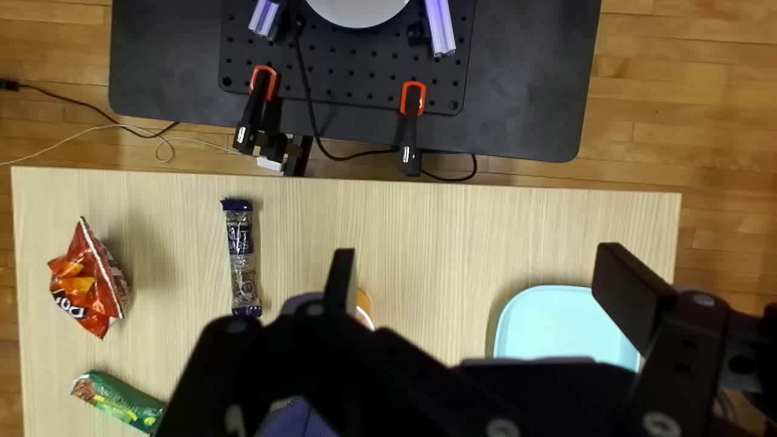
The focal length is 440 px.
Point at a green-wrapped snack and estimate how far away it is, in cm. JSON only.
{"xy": [118, 400], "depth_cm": 61.4}
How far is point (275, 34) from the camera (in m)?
0.532
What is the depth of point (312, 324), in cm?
10.7
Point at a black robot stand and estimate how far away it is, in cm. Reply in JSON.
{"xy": [522, 91], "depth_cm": 54.5}
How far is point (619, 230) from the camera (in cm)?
58.9
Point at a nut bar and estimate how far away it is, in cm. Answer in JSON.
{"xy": [242, 255], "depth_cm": 59.0}
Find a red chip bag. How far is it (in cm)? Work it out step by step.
Position in the image: (88, 281)
Edges: (63, 255), (123, 311)
Size in the image = √((123 − 63)² + (311 − 255)²) = 82 px
Real size ≈ 10.7 cm
Distance from the camera = focal length × real size / size in the image = 440 × 10.7 / 82 = 57.4 cm
